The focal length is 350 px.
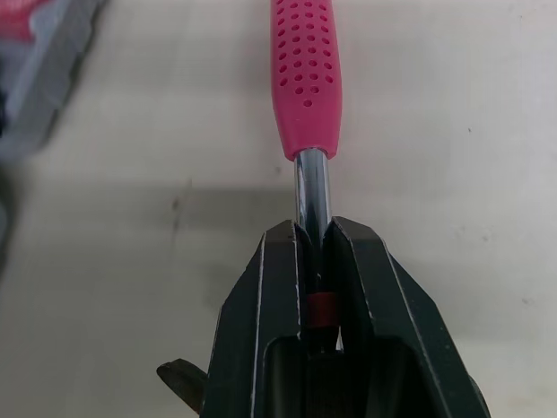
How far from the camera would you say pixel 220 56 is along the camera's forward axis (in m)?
0.148

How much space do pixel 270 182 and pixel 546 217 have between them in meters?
0.099

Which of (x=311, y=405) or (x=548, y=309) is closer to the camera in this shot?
(x=311, y=405)

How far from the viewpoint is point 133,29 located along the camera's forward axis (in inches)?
6.04

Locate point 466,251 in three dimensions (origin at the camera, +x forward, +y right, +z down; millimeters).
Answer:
(122, 66, 15)

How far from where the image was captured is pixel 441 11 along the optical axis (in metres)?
0.151

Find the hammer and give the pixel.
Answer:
(304, 75)

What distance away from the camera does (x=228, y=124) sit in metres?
0.140

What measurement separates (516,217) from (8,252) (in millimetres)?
181

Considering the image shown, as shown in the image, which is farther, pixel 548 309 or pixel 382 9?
pixel 382 9

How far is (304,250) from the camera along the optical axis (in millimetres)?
87

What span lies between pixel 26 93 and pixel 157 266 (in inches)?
3.02

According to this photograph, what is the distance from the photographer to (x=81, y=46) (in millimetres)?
143

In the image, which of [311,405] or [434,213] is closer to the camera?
[311,405]

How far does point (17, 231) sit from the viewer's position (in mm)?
127

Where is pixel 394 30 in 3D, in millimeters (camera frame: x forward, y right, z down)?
(149, 49, -76)

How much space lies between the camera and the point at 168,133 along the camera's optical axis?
0.141 m
